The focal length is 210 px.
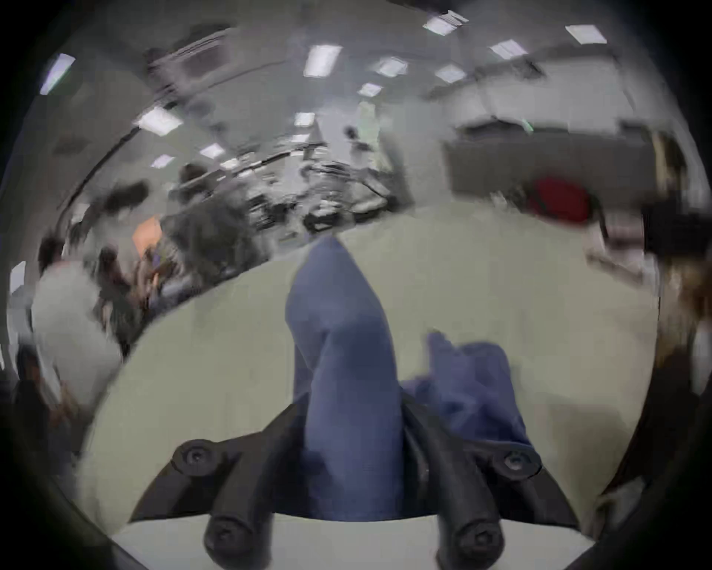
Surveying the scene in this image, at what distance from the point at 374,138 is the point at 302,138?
4121 millimetres

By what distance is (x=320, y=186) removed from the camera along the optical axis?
134.72 inches

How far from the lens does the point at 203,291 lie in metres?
1.071

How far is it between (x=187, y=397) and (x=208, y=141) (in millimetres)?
7882

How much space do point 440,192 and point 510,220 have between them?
112.61 inches

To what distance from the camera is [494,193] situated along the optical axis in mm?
825

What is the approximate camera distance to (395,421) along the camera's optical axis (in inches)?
2.58

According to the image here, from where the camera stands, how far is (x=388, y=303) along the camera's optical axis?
400mm

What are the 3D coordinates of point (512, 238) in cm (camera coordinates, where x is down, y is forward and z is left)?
(-13.5, 48.8, -44.5)

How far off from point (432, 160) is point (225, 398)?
11.737 ft

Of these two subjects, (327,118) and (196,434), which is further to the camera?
(327,118)

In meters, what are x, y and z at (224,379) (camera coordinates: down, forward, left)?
(0.179, 0.325, 0.250)

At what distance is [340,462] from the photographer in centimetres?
5.5

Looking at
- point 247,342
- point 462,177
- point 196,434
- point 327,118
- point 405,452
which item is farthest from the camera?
point 327,118

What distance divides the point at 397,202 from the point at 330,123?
385.9 cm

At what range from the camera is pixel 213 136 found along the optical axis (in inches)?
181.82

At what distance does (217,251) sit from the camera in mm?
991

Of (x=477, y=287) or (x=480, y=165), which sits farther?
(x=480, y=165)

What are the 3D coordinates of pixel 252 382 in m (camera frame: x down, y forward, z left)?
(0.164, 0.306, 0.176)

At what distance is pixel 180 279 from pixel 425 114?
3709 mm

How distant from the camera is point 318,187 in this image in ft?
11.423

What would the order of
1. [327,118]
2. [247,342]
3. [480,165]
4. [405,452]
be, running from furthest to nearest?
[327,118] > [480,165] > [247,342] > [405,452]

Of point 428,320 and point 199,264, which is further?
point 199,264
